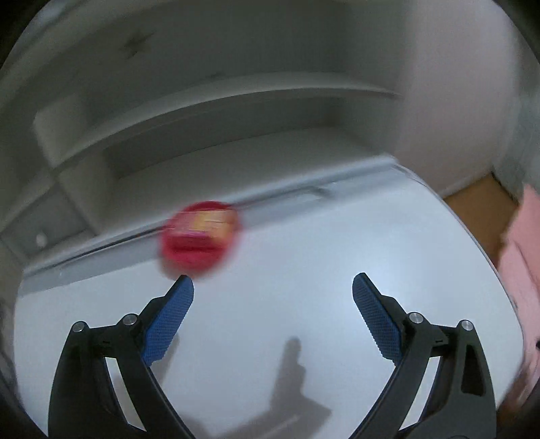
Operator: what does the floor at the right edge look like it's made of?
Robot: It looks like wood.
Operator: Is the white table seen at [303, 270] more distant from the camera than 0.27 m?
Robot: No.
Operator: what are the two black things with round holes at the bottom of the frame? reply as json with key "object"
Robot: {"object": "gripper fingers"}
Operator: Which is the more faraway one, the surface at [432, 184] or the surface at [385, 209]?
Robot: The surface at [432, 184].
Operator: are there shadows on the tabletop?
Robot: yes, there are
